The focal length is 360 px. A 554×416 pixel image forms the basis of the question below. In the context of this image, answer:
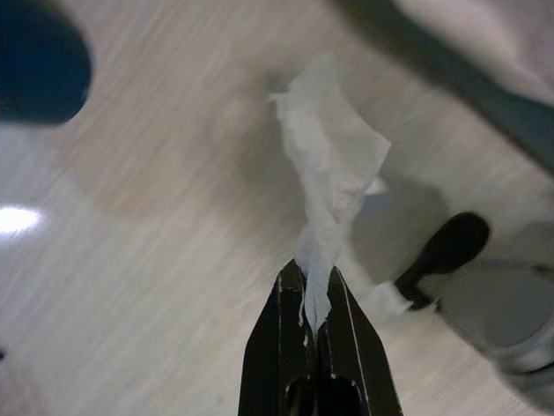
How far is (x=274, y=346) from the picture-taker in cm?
7.1

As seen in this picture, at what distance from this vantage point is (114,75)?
59.4 cm

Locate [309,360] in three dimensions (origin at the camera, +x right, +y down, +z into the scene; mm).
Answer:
(6, 30, 70)

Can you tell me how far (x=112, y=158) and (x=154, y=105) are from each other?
116mm

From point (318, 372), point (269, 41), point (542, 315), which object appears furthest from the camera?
point (269, 41)

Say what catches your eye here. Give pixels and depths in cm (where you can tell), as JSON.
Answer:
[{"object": "crumpled white tissue", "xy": [334, 167]}, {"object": "pale wood-grain floor", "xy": [154, 263], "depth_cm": 62.3}]

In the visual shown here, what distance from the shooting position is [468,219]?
1.984 ft

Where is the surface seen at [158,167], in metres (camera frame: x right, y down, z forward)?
(-0.201, -0.069, 0.605)

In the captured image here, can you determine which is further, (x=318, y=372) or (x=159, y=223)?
(x=159, y=223)

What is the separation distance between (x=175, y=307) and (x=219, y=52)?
0.438m

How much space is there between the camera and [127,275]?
630 millimetres

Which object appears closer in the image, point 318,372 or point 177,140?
point 318,372

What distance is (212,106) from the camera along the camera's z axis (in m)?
0.587

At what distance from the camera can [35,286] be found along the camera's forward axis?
651 millimetres

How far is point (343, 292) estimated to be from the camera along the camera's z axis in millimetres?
85

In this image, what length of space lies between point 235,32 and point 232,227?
31.7 cm

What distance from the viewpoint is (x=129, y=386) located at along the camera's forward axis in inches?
25.49

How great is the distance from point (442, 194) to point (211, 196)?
1.300 feet
